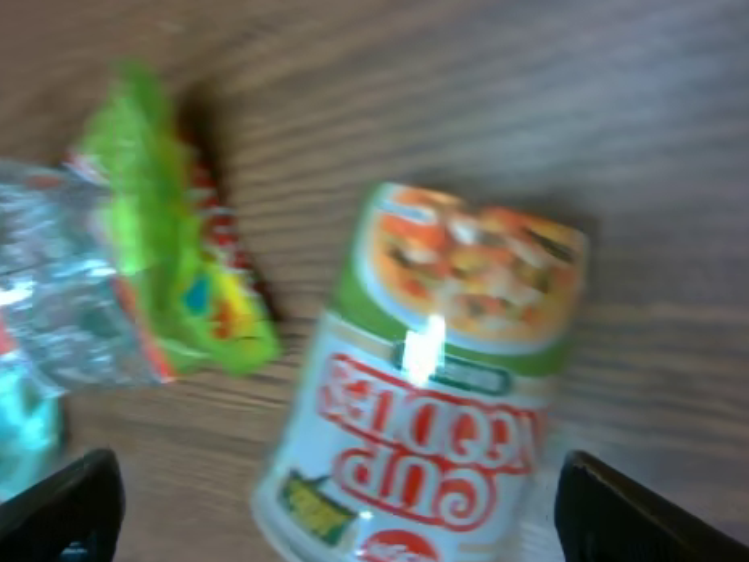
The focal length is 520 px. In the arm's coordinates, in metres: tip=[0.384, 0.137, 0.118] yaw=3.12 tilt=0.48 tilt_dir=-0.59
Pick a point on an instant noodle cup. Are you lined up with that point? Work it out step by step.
Instant noodle cup: pixel (393, 485)
Spot straight below the gripper: (406, 396)
Error right in the picture: about -0.002 m
Error up in the picture: about -0.023 m
Picture right, in the arm's axes = (cos(yaw), sin(yaw)) = (cos(3.12), sin(3.12)) = (-1.000, 0.022)
Picture up, in the arm's axes = (-sin(yaw), cos(yaw)) = (-0.022, -1.000)
Move = error right * picture right + error up * picture up = -0.002 * (-1.000, 0.022) + (-0.023) * (-0.022, -1.000) = (0.003, 0.023) m
Goal = tip + move = (0.384, 0.137) + (0.003, 0.023) = (0.387, 0.160) m
Distance to move = sqrt(0.003^2 + 0.023^2) = 0.023 m
Lined up (within 0.02 m)? 0.023 >= 0.02, so no
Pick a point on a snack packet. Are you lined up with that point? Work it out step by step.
Snack packet: pixel (186, 256)
Spot straight below the gripper: (406, 396)
Error right in the picture: about -0.114 m
Error up in the picture: about 0.025 m
Picture right, in the arm's axes = (cos(yaw), sin(yaw)) = (cos(3.12), sin(3.12)) = (-1.000, 0.022)
Picture up, in the arm's axes = (-sin(yaw), cos(yaw)) = (-0.022, -1.000)
Move = error right * picture right + error up * picture up = -0.114 * (-1.000, 0.022) + 0.025 * (-0.022, -1.000) = (0.113, -0.028) m
Goal = tip + move = (0.384, 0.137) + (0.113, -0.028) = (0.497, 0.109) m
Distance to move = sqrt(0.113^2 + (-0.028)^2) = 0.116 m
Lined up (within 0.02 m)? 0.116 >= 0.02, so no
